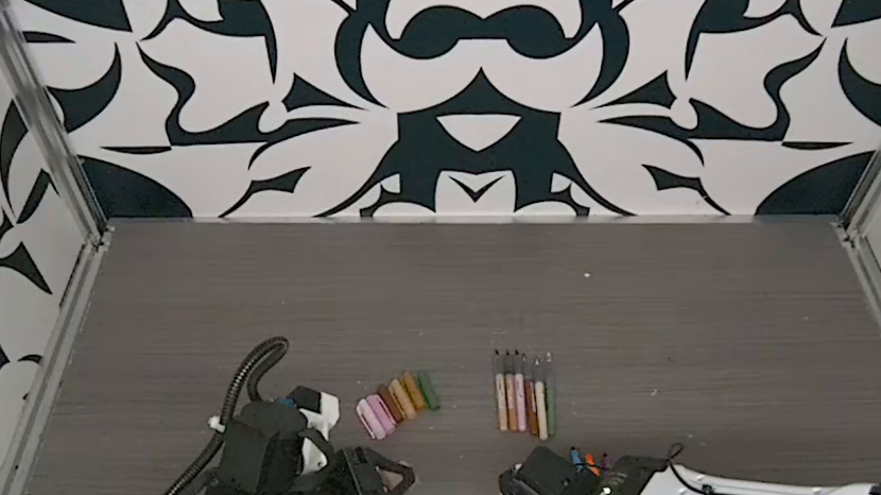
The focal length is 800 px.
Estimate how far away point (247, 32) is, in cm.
103.0
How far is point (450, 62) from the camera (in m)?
1.073
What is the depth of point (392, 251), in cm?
124.8
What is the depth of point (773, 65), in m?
1.077
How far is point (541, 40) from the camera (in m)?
1.049
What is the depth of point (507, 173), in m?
1.219
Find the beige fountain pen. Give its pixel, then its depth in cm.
(499, 388), 103.6 cm
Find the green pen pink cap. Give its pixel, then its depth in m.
(552, 398), 1.025 m
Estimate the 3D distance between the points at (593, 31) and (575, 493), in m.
0.621
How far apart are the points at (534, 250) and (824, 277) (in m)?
0.430
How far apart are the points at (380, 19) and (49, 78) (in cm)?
45.3
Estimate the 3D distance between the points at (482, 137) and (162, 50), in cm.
45.1
